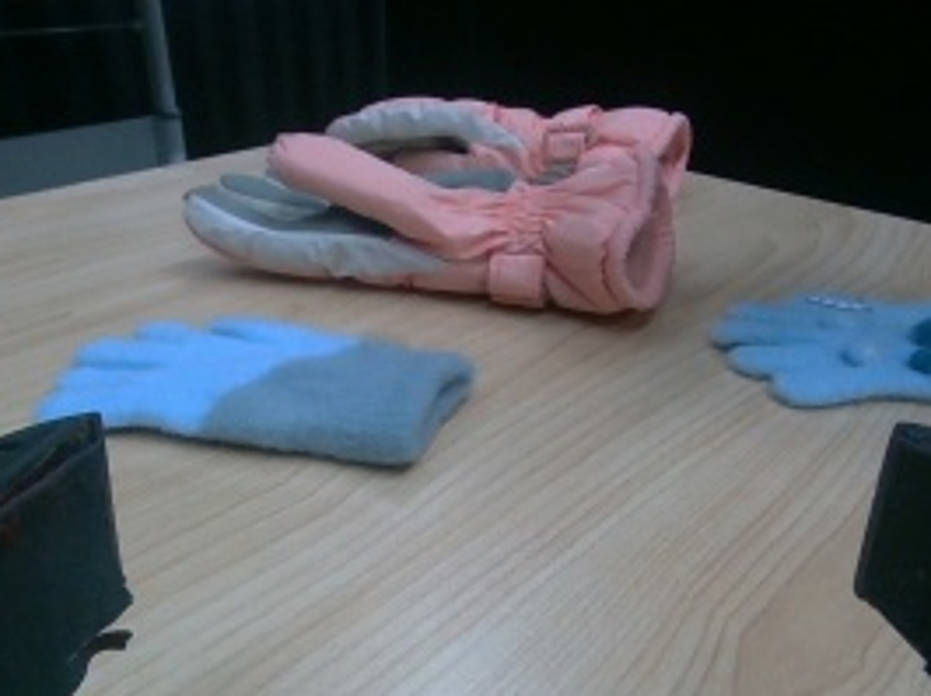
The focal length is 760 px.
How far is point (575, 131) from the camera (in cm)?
41.6
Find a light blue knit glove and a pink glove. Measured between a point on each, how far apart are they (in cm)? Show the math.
Light blue knit glove: pixel (274, 386), depth ≈ 23.9 cm
Pink glove: pixel (561, 243), depth ≈ 28.4 cm
Difference in the image plane ≈ 11.3 cm
Depth difference = 28.4 − 23.9 = 4.5 cm
Total distance = √(difference in the image plane² + depth difference²) = √(11.3² + 4.5²) = 12.2 cm
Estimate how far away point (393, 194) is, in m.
0.306
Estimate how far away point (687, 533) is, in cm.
19.9
